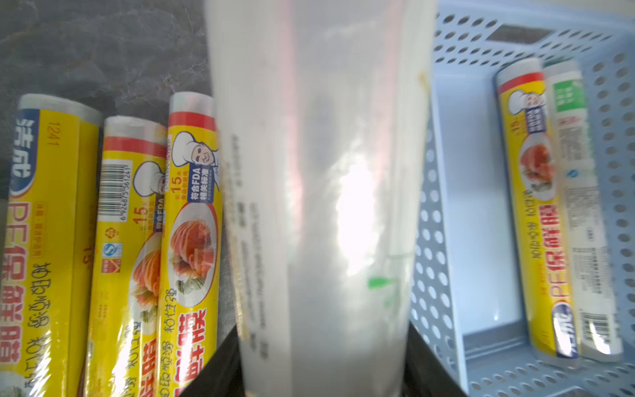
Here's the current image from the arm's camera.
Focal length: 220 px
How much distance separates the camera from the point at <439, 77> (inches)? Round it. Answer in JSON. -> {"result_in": 10}
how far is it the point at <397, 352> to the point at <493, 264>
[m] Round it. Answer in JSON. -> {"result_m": 0.27}
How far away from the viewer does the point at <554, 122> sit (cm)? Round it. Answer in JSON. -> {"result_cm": 25}
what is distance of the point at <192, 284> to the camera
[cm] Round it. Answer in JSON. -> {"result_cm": 16}
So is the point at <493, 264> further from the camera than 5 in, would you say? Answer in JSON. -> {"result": true}
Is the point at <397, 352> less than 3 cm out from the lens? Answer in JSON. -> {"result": false}
